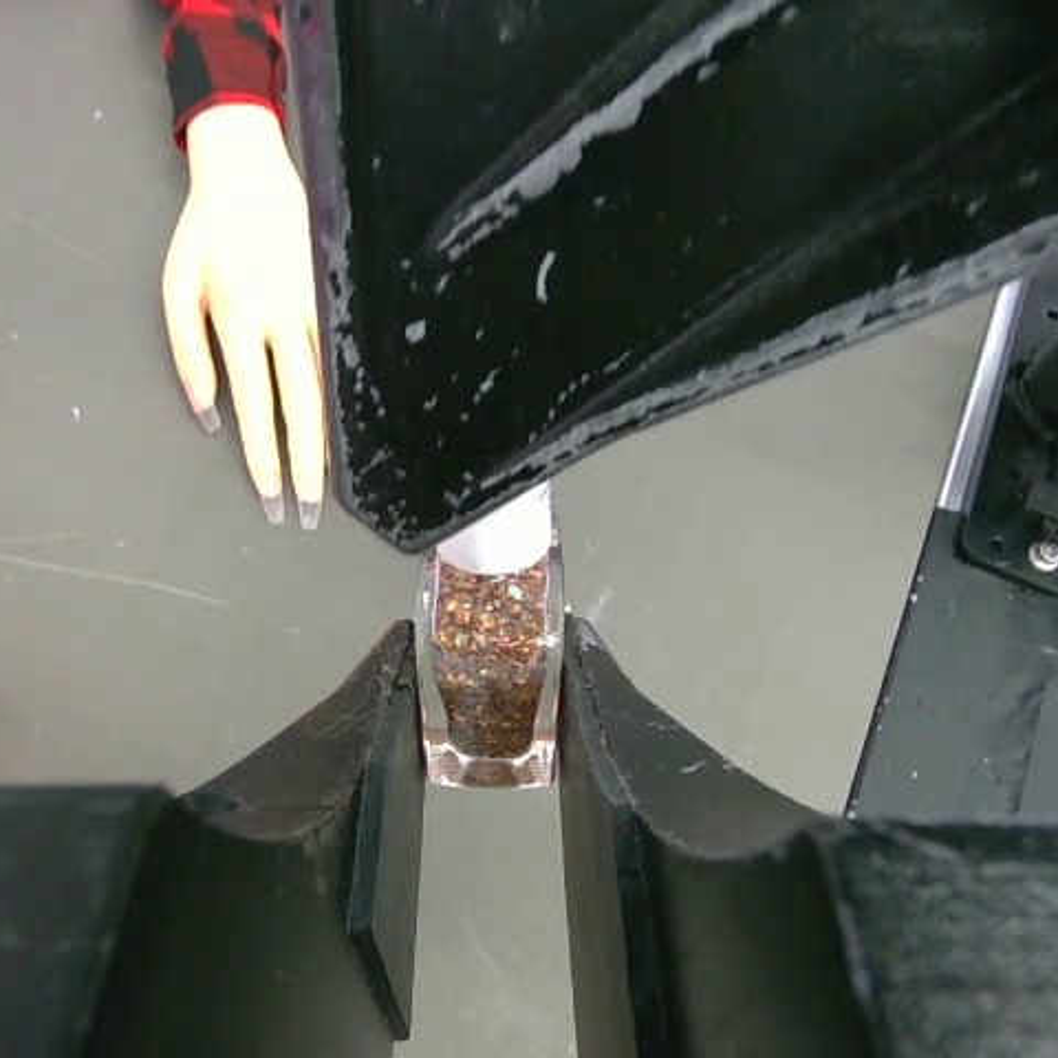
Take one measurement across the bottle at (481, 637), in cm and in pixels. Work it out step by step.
Physical size ~ 1.9 cm
Endpoints: (417, 637), (563, 637)
Apparent size = 563 - 417 = 146 px
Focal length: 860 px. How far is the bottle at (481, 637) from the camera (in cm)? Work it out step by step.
Depth = focal length * physical size / apparent size = 860 * 1.9 / 146 = 11.2 cm
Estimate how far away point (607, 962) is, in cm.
7.1
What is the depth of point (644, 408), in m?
0.074
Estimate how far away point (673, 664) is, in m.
0.361
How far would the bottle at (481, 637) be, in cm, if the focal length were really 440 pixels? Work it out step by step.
Depth = focal length * physical size / apparent size = 440 * 1.9 / 146 = 5.7 cm
